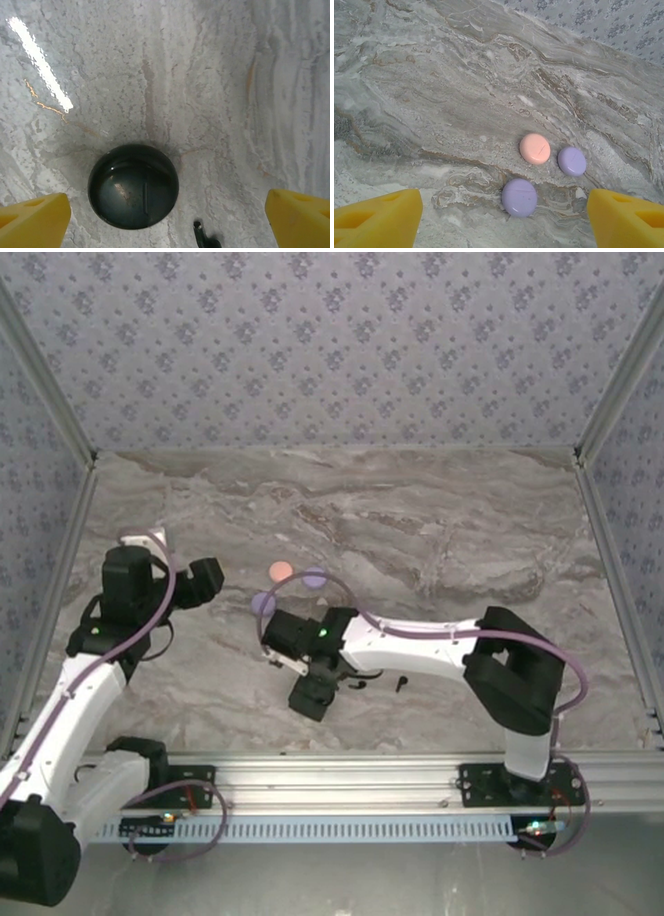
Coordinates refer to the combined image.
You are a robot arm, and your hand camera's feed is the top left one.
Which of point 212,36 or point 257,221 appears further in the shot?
point 257,221

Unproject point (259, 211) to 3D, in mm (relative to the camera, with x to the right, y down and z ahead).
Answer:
(66, 62, 140)

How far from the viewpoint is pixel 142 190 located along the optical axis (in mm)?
107

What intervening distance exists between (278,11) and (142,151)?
0.101 metres

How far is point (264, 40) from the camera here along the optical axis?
107mm

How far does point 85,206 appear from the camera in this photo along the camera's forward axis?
0.125 meters

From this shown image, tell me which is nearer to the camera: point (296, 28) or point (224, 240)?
point (296, 28)

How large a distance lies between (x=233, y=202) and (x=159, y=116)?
79mm

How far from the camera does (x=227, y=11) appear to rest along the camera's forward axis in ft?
0.330

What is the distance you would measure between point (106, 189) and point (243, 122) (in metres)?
0.086

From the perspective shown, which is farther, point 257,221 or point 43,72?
point 257,221

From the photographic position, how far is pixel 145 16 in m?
0.098

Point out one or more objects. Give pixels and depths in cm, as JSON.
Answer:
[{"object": "closed black case", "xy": [132, 186], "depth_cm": 10.6}]

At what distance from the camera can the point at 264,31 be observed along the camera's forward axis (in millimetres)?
105

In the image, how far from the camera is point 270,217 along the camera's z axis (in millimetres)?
92

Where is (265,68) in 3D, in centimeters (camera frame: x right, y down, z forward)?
(5.6, -3.1, 11.1)

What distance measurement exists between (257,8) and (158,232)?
146 mm

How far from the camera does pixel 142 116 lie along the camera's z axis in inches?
4.41
